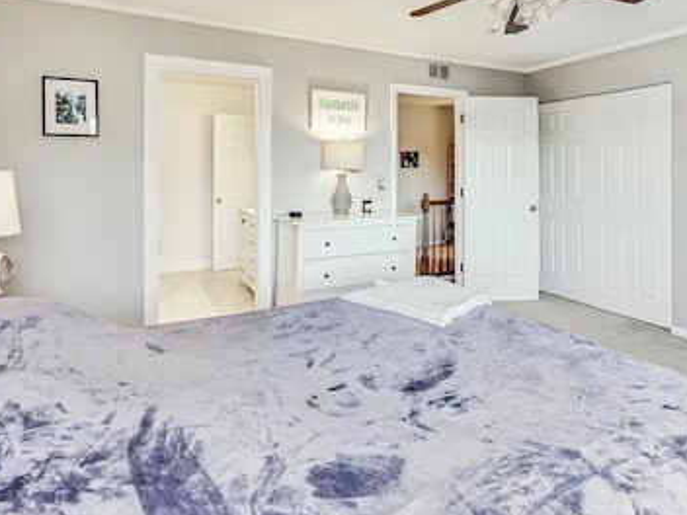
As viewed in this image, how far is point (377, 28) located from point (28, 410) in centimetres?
349

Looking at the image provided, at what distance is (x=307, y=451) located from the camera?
3.73 feet

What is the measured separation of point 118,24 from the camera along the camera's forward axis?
3440 millimetres

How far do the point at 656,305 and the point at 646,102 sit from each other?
1.70m

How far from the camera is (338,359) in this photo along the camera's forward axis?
1.69 meters

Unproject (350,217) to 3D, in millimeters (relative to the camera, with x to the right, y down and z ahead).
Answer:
(76, -350, 4174)

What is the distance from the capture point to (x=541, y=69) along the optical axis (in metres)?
4.94

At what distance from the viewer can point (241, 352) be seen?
178cm

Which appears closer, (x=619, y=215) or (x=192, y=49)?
(x=192, y=49)

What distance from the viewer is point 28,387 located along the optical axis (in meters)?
1.09

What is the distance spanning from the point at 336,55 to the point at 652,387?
3587 millimetres

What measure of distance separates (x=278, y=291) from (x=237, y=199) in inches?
120

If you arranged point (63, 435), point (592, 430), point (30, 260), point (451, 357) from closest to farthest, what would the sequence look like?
point (63, 435), point (592, 430), point (451, 357), point (30, 260)

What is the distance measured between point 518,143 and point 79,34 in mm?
3779

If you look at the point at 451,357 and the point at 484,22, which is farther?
the point at 484,22

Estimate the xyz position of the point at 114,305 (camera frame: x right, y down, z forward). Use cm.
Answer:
(-154, 30, 367)

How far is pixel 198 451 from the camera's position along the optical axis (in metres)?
1.08

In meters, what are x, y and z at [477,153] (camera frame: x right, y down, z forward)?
(1.32, -1.03, 4.78)

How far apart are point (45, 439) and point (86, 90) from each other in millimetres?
3066

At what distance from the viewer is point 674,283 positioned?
3931 millimetres

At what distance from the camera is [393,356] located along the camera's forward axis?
171cm

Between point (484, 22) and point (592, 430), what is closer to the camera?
point (592, 430)

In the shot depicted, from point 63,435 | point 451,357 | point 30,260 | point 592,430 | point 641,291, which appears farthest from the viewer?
point 641,291
